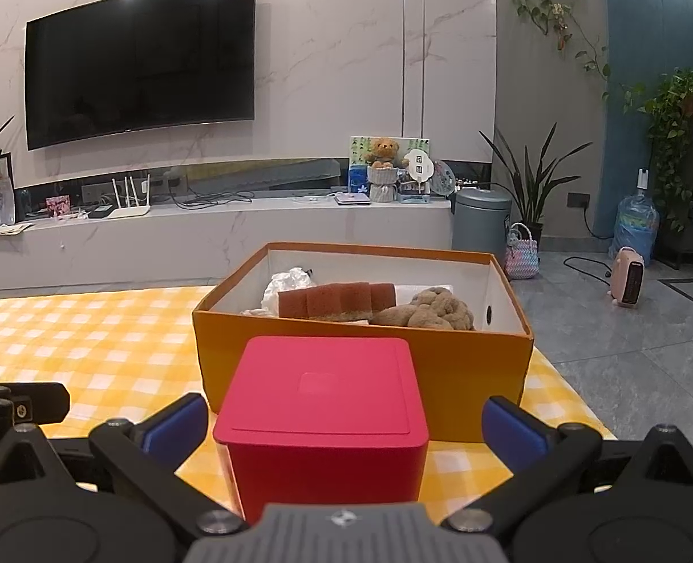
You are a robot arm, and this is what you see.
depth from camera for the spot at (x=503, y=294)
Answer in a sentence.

That's 0.418 meters.

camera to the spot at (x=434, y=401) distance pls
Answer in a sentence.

It's 0.339 meters away.

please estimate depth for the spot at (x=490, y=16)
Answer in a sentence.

Its depth is about 1.719 meters.

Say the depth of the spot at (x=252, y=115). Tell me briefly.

Looks like 1.740 meters.

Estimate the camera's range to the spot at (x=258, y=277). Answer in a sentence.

It's 0.498 meters away.

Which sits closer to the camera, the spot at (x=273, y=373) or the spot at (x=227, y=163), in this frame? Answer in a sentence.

The spot at (x=273, y=373) is closest.

